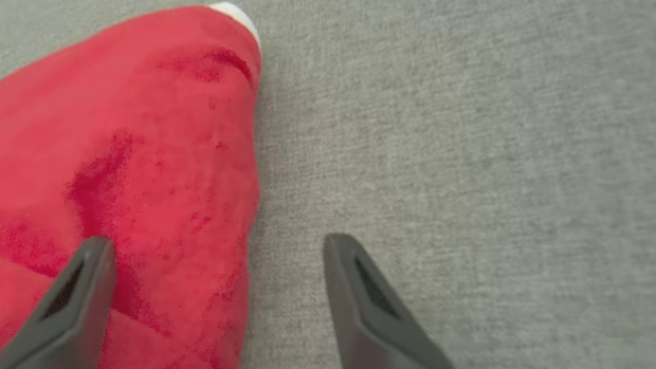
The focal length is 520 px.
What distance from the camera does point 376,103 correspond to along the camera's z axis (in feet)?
0.499

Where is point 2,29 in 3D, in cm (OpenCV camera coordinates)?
(-18.4, -9.2, 27.1)

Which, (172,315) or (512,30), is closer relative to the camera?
(172,315)

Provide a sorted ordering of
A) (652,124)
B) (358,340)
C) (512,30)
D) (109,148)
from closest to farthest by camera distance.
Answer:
(358,340), (109,148), (652,124), (512,30)

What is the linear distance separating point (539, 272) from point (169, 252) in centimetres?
7.5

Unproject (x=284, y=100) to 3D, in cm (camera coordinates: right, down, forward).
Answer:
(-1.3, -2.5, 16.2)

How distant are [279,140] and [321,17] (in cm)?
5.1

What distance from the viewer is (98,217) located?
0.347ft

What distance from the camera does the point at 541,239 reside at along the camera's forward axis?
0.120 m

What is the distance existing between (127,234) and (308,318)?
46 millimetres

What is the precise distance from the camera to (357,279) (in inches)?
3.87

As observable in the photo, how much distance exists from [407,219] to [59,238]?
0.079 meters

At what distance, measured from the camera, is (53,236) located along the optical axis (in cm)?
9.8

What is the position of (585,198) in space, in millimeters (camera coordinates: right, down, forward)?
(52, 3, 123)

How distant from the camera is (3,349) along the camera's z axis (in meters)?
0.069

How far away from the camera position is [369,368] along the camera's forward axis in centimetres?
8.6

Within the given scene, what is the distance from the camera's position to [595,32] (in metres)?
0.147

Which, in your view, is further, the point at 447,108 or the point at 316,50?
the point at 316,50

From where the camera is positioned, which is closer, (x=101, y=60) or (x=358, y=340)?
(x=358, y=340)

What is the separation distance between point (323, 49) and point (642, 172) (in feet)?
0.295

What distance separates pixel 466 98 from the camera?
14.5cm

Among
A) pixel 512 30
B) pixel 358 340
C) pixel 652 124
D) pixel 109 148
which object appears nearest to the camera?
pixel 358 340
